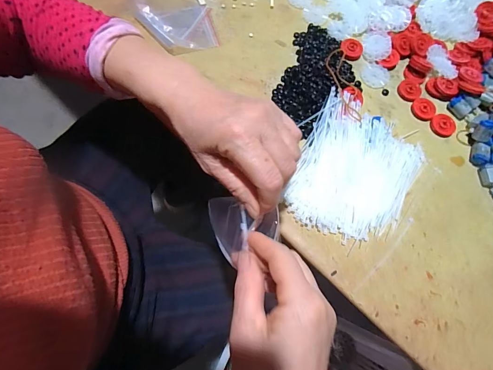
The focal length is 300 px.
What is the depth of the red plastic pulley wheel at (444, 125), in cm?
41.2
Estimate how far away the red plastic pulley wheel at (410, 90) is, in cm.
43.1
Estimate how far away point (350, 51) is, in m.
0.444
